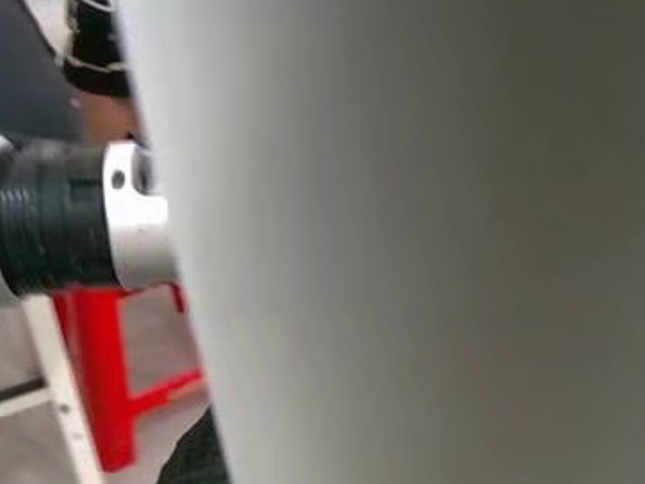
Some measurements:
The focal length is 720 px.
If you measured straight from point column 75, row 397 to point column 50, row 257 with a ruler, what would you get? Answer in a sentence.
The 3D distance between point column 75, row 397 and point column 50, row 257 comes to 0.700 meters.
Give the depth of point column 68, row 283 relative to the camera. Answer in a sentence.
The distance between the lens and point column 68, row 283 is 0.273 meters.
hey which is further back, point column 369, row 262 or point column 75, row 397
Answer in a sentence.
Of point column 369, row 262 and point column 75, row 397, the one sitting further away is point column 75, row 397.
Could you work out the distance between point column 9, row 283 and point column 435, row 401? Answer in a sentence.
The real-world distance between point column 9, row 283 and point column 435, row 401 is approximately 0.246 meters.
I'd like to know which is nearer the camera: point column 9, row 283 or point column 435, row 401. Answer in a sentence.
Point column 9, row 283 and point column 435, row 401 differ in depth, and the closer of them is point column 435, row 401.
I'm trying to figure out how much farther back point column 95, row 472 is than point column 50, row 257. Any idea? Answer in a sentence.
Point column 95, row 472 sits deeper in the scene than point column 50, row 257, by 0.713 meters.
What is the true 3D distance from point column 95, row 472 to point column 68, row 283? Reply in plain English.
Straight-line distance, point column 95, row 472 to point column 68, row 283: 0.794 meters.
